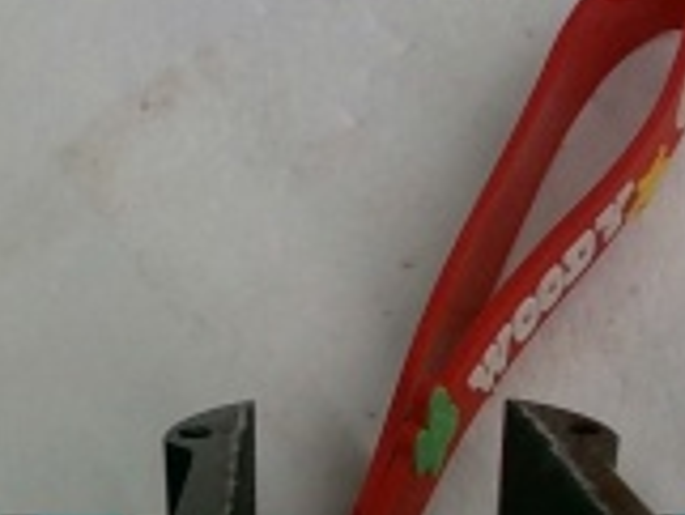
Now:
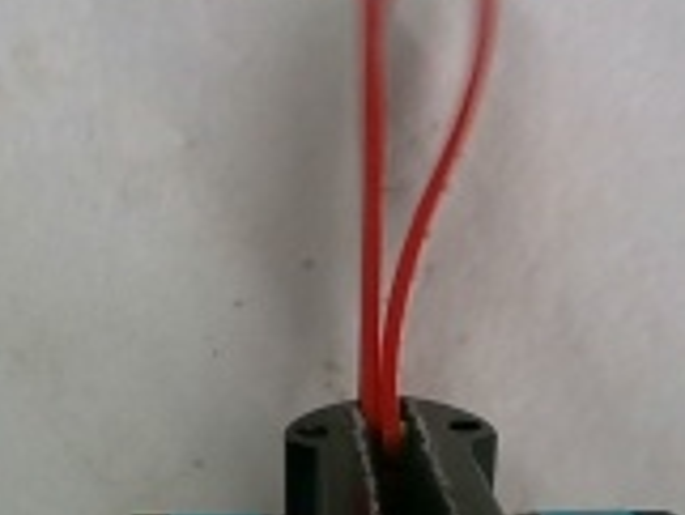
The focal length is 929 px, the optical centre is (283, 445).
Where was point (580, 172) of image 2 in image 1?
out of view
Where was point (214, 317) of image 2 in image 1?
[385, 278]
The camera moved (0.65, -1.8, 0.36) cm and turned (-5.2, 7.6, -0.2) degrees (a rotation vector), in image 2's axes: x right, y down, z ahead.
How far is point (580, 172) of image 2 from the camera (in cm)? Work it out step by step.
Same point in image 1: out of view, so can't triangulate
Depth by eye ≈ 12.7 cm
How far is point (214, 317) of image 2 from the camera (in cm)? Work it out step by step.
Same point in image 1: (385, 278)
Lens distortion: small
With the camera's turn undone = (385, 278) rotated by (5.2, -7.6, 0.2) degrees = (263, 191)
Shift in y = 191 - 317 = -126 px
Pixels from centre = 191 - 445 = -254 px
Depth = (focal length · move down - pixels from centre · move ahead) / shift = (929 · (-1.8) - (-254) · 0.36) / (-126) = (-1672.2 - (-91.44)) / (-126) = -1580.76 / (-126) = 12.5 cm
